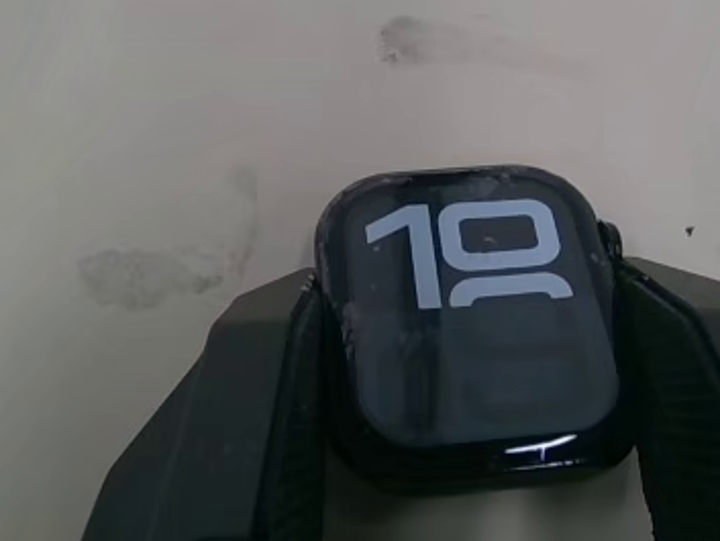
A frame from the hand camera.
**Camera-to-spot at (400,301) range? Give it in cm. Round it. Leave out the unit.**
9

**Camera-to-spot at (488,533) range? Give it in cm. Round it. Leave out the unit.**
9

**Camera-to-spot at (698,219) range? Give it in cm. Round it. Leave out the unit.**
11

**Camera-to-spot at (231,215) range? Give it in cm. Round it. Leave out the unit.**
11

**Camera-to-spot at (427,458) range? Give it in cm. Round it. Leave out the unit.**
8

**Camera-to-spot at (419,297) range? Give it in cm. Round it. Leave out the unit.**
9

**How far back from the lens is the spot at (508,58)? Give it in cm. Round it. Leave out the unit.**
12

